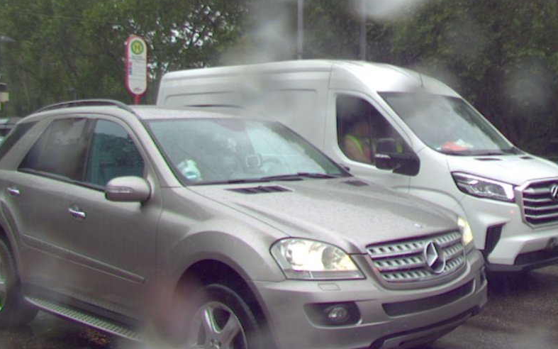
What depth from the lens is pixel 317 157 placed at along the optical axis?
5599 millimetres

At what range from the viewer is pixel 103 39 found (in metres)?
60.9

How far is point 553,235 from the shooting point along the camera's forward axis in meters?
6.50

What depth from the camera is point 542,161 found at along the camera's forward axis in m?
7.06

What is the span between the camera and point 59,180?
5.28 meters

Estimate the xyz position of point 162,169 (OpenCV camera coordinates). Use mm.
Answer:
(-696, -36, 4484)

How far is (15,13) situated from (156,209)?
57279 millimetres

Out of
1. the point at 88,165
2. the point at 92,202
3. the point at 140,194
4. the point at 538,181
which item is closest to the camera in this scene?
the point at 140,194

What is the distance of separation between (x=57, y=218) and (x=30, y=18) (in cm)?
5631

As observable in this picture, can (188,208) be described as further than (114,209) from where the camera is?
No

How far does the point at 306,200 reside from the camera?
4152mm

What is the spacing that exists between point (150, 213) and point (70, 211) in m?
0.89

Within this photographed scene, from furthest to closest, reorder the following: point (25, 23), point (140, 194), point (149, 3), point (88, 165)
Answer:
point (25, 23), point (149, 3), point (88, 165), point (140, 194)

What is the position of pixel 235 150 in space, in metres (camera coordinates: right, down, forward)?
(-0.30, -0.18, 5.26)

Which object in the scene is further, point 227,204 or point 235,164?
point 235,164

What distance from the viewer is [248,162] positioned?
5190 mm

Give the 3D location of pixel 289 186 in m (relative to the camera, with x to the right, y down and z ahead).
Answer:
(0.08, 0.07, 4.42)

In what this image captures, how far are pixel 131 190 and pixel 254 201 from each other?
2.77 feet

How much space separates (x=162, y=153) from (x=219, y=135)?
2.15ft

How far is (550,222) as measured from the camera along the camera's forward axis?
6.62 meters

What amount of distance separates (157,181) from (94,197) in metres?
0.71

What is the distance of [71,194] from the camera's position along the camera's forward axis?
203 inches

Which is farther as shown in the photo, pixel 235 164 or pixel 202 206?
pixel 235 164
